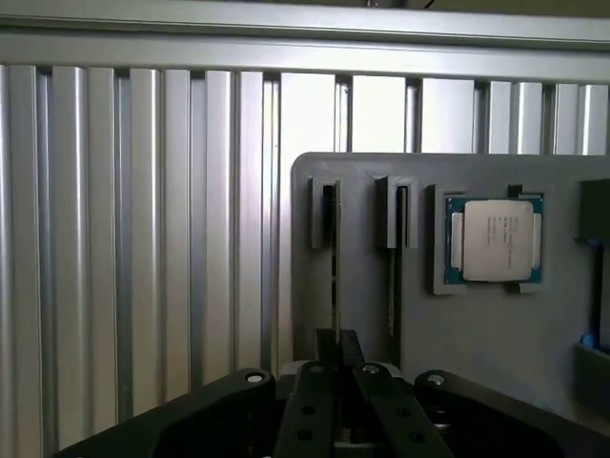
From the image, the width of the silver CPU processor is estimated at 4.8 centimeters.
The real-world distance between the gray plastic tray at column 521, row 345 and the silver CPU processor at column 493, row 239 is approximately 6.7 centimeters.
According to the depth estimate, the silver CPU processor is 19.4 centimeters from the camera.
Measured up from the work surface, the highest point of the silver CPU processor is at 2.3 centimeters.
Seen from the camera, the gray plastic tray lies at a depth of 21.0 centimeters.
